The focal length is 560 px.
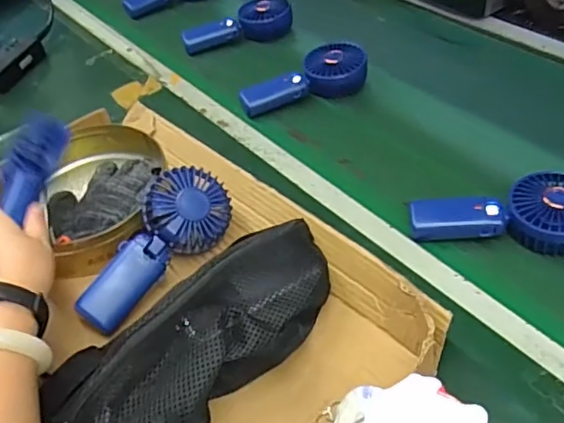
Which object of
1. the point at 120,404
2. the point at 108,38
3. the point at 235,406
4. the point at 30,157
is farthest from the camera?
the point at 108,38

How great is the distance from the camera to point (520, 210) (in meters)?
0.545

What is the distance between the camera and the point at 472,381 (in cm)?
45.3

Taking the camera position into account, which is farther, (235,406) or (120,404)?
(235,406)

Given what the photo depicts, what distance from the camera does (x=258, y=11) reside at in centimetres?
88.9

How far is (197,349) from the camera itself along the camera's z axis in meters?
0.435

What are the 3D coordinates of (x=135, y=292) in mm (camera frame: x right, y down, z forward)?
(-138, 76, 536)

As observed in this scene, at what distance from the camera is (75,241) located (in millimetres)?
563

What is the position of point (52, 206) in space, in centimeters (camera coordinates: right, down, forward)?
(-26.4, -0.6, 65.4)

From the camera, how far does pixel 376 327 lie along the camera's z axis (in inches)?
19.62

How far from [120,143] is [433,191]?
0.377 metres

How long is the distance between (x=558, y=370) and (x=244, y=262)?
273mm

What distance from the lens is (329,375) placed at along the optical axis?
476 millimetres

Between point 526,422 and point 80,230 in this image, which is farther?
point 80,230

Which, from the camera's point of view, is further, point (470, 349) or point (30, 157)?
point (30, 157)

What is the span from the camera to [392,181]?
0.667 metres

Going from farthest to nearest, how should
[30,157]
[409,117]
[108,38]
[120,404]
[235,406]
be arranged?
[108,38] → [409,117] → [30,157] → [235,406] → [120,404]

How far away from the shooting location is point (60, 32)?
953 millimetres

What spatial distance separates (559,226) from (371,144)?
255mm

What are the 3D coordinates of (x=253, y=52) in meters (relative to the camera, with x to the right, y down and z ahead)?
(-0.046, -0.258, 0.912)

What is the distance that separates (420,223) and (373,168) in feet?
0.449

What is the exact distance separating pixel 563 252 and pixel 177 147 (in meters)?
0.428

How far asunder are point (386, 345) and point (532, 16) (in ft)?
2.019
